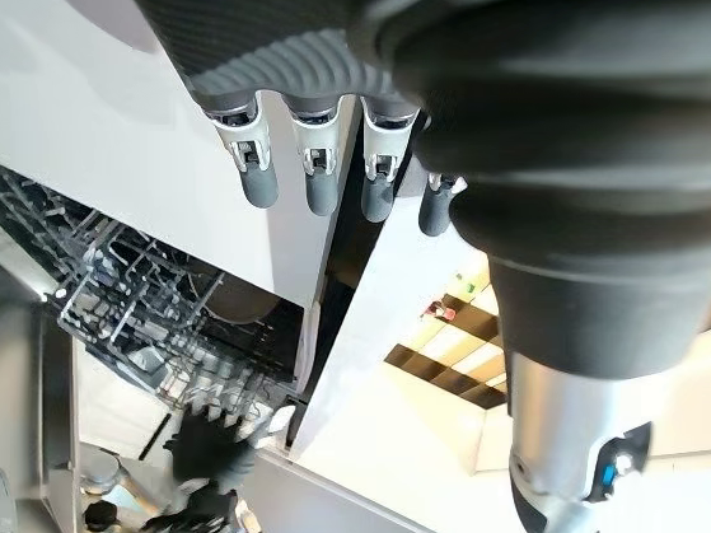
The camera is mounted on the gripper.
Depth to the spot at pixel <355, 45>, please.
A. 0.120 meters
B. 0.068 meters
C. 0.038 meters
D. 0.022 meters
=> B. 0.068 meters
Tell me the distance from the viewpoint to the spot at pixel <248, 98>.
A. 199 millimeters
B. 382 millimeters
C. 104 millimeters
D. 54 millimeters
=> C. 104 millimeters
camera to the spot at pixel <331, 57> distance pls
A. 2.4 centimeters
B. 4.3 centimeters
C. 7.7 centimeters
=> C. 7.7 centimeters
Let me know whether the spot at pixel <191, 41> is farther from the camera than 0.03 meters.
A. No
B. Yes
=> B. Yes
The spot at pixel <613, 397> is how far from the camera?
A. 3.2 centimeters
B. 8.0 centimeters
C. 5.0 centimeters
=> B. 8.0 centimeters
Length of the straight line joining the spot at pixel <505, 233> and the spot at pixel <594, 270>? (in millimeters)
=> 14 millimeters
